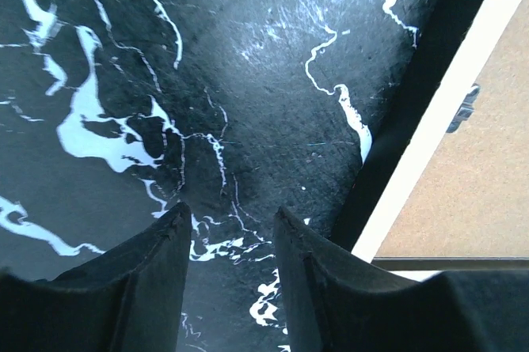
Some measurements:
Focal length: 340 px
Lateral offset direction of the white strip at (502, 1) relative to the TCP: left or right?

right

How deep is the white strip at (502, 1) relative to the fingertips, in the gripper's pointing direction?

37 millimetres

